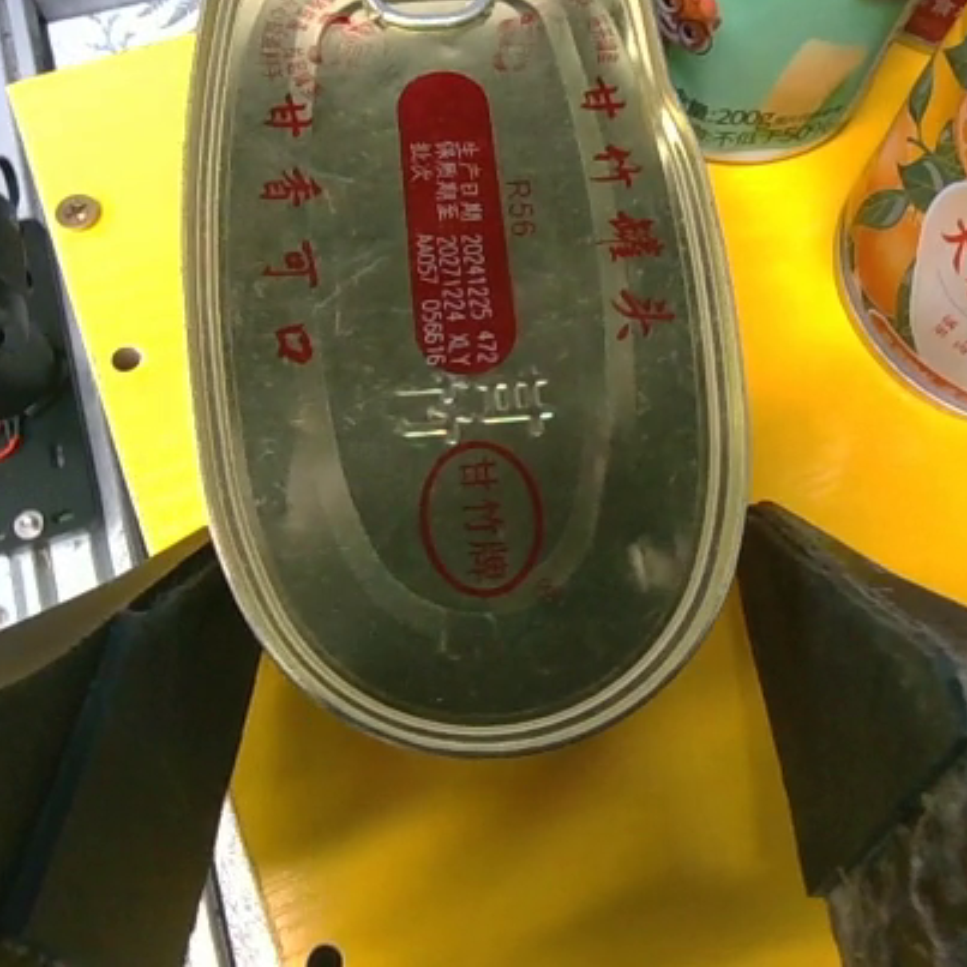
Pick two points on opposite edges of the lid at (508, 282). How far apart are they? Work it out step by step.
True span ≈ 6.8 cm
Endpoints: (188, 314), (723, 261)
Span in the image = sqrt((723 - 188)^2 + (314 - 261)^2) = 538 px
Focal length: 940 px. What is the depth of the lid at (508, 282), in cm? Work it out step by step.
Depth = focal length * true span / span in the image = 940 * 6.8 / 538 = 11.9 cm
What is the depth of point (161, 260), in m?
0.171
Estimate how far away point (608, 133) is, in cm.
13.2
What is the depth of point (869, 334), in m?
0.172
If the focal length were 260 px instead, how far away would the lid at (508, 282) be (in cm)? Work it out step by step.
Depth = focal length * true span / span in the image = 260 * 6.8 / 538 = 3.3 cm
